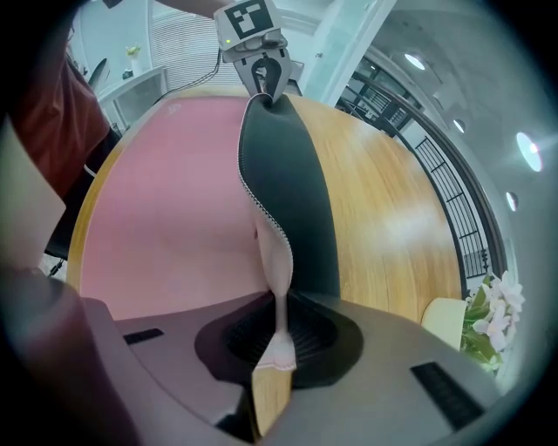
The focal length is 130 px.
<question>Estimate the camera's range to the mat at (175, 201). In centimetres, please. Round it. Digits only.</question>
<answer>14</answer>
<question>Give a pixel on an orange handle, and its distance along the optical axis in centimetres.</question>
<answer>can't see any orange handle</answer>
